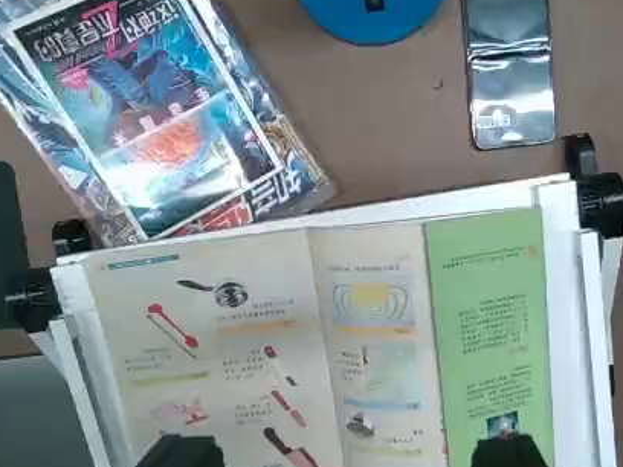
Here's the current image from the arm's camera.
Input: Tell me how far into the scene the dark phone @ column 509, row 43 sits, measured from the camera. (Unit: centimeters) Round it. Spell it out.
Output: fifty-one centimetres
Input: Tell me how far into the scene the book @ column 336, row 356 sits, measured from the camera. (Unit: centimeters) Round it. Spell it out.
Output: forty-four centimetres
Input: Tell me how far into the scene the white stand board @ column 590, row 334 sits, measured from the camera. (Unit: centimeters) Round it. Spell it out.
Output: forty-two centimetres
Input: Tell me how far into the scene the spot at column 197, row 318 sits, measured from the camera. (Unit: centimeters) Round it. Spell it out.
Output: forty-six centimetres
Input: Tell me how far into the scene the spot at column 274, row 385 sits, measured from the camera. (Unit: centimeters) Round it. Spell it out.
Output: forty-six centimetres
